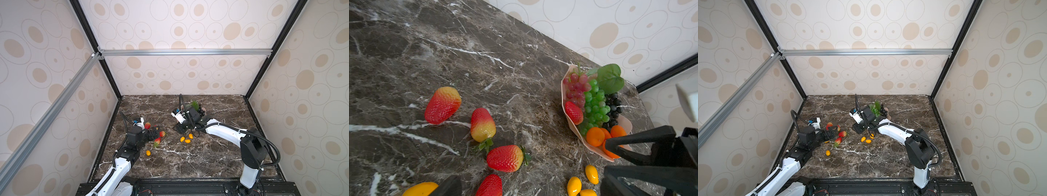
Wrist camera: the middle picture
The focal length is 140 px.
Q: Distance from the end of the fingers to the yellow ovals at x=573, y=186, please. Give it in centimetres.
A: 23.3 centimeters.
